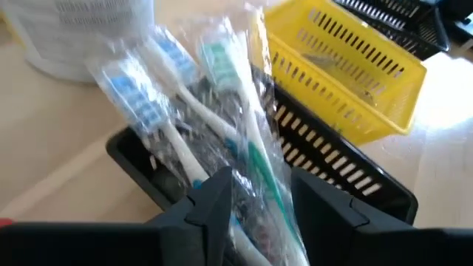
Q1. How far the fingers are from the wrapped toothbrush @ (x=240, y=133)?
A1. 1.4 inches

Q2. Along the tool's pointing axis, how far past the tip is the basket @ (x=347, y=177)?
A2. 2.1 inches

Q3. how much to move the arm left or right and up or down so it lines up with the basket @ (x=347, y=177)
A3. 2.7 inches to the right, 1.2 inches down

